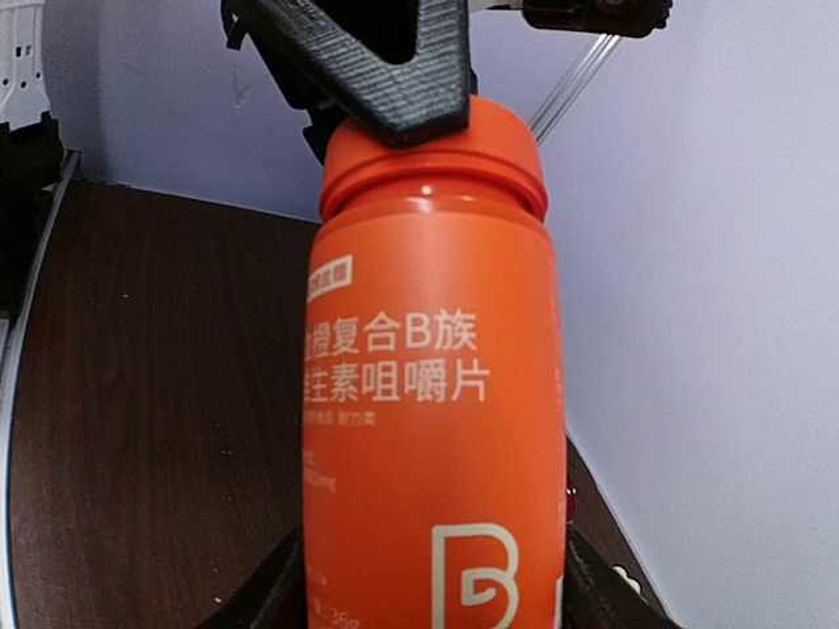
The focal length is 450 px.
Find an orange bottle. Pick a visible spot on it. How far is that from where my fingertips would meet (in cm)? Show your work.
Where the fingertips would meet: at (433, 549), depth ≈ 9.2 cm
Orange bottle: at (435, 416), depth ≈ 6.6 cm
Ahead = object depth - fingertip depth = 6.6 - 9.2 = -2.6 cm
Right of the fingertips ≈ 0.0 cm
Down from the fingertips ≈ -3.9 cm
Straight-line distance = √(ahead² + right² + down²) = √((-2.6)² + 0.0² + (-3.9)²) = 4.7 cm
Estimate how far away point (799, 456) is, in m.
0.416
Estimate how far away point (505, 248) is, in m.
0.074
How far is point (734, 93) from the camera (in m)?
0.514
